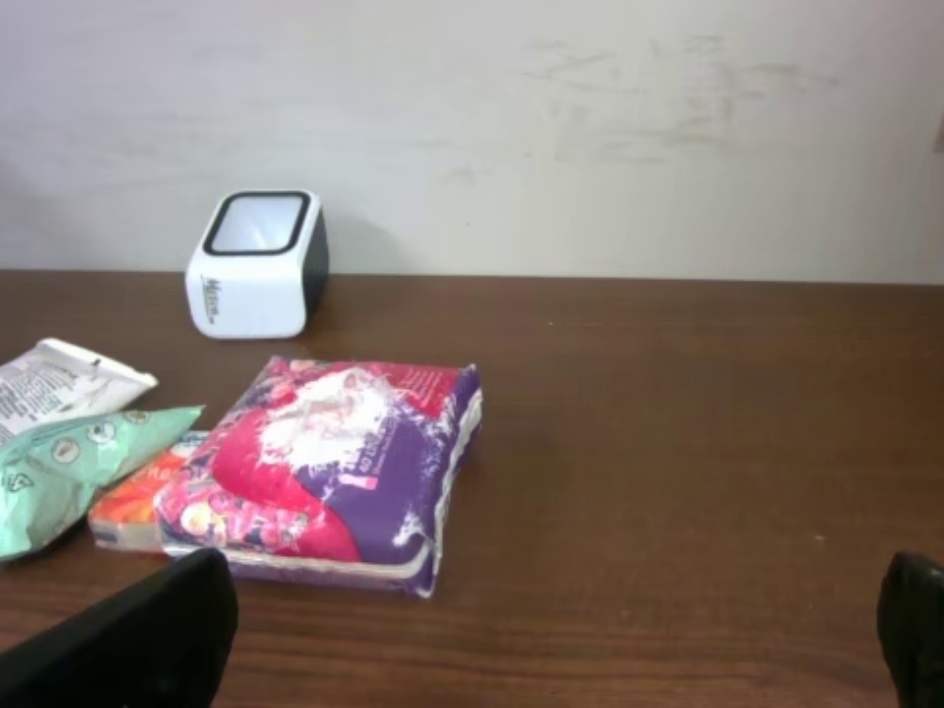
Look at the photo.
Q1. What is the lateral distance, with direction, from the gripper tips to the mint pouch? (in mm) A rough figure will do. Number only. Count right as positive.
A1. -238

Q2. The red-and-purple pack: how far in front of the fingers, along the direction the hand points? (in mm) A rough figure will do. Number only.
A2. 152

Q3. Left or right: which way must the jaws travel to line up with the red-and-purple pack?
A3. left

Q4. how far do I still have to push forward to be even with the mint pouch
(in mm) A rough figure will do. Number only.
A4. 162

